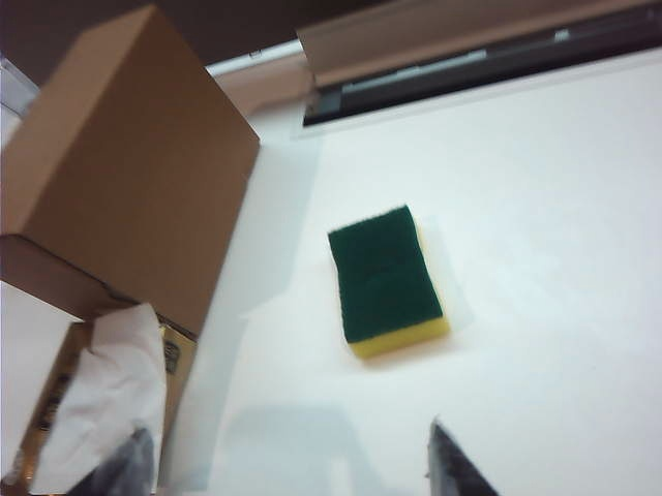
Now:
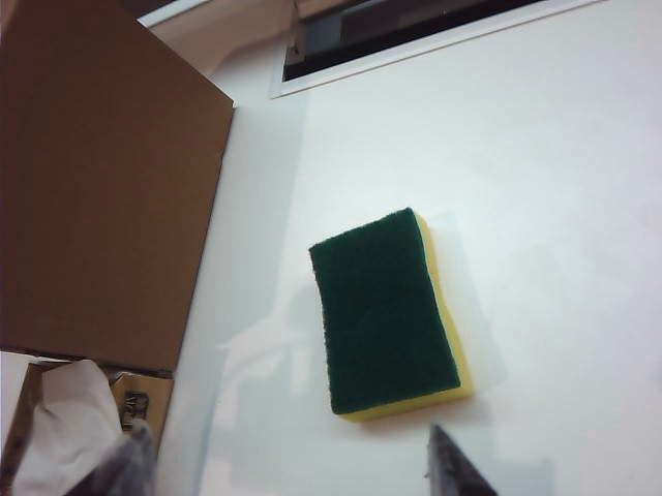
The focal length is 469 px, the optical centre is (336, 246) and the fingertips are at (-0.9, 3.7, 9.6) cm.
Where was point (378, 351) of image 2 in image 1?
[381, 299]
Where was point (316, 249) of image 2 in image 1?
[333, 234]
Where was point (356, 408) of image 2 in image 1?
[364, 338]
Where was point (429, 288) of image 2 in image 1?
[421, 257]
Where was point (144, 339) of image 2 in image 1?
[181, 302]
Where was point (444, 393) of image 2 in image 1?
[430, 324]
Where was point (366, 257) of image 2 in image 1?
[373, 238]
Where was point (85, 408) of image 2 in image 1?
[131, 348]
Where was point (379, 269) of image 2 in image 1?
[382, 245]
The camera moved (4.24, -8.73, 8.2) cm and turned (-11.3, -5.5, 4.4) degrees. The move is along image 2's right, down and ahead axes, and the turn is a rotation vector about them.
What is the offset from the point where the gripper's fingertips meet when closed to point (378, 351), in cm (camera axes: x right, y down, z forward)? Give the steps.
In image 1: (381, 299)
Lens distortion: small
With the camera's turn undone = (381, 299) rotated by (11.3, 5.5, -4.4) degrees = (427, 201)
Disparity in y = 201 − 351 = -150 px
Pixels from centre = 201 − 246 = -45 px
Depth = (focal length × move down − pixels from centre × move ahead) / disparity = (469 × (-8.73) − (-45) × 8.2) / (-150) = (-4094.37 − (-369)) / (-150) = -3725.37 / (-150) = 24.8 cm
Right of the camera = (x − centre x) × depth / focal length = (378 − 336) × 24.8 / 469 = 2.2 cm
Down from the camera = (y − centre y) × depth / focal length = (351 − 246) × 24.8 / 469 = 5.6 cm
From the fingertips = (right, down, depth) − fingertips = (2.2, 5.6, 24.8) − (-0.9, 3.7, 9.6) = (3.1, 1.9, 15.2) cm
Between the fingers? no
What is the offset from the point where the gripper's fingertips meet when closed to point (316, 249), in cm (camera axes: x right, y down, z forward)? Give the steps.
In image 1: (333, 234)
Lens distortion: small
With the camera's turn undone = (333, 234) rotated by (11.3, 5.5, -4.4) degrees = (374, 138)
Disparity in y = 138 − 249 = -111 px
Pixels from centre = 138 − 246 = -108 px
Depth = (focal length × move down − pixels from centre × move ahead) / disparity = (469 × (-8.73) − (-108) × 8.2) / (-111) = (-4094.37 − (-885.6)) / (-111) = -3208.77 / (-111) = 28.9 cm
Right of the camera = (x − centre x) × depth / focal length = (316 − 336) × 28.9 / 469 = -1.2 cm
Down from the camera = (y − centre y) × depth / focal length = (249 − 246) × 28.9 / 469 = 0.2 cm
From the fingertips = (right, down, depth) − fingertips = (-1.2, 0.2, 28.9) − (-0.9, 3.7, 9.6) = (-0.3, -3.5, 19.3) cm
Between the fingers? no
